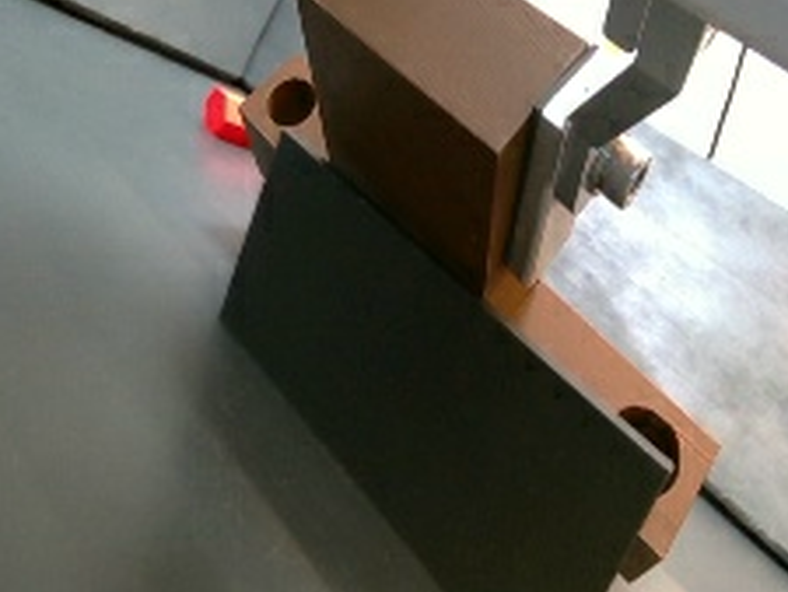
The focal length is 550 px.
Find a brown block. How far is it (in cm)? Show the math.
Location: (429, 75)
Opposite edges: (299, 9), (521, 161)
Size in the image = sqrt((521 - 299)**2 + (161 - 9)**2) = 269 px
Real size ~ 6.1 cm
Distance = focal length * real size / size in the image = 550 * 6.1 / 269 = 12.5 cm
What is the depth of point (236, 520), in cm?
11.2
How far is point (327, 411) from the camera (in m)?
0.15
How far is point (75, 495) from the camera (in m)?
0.10
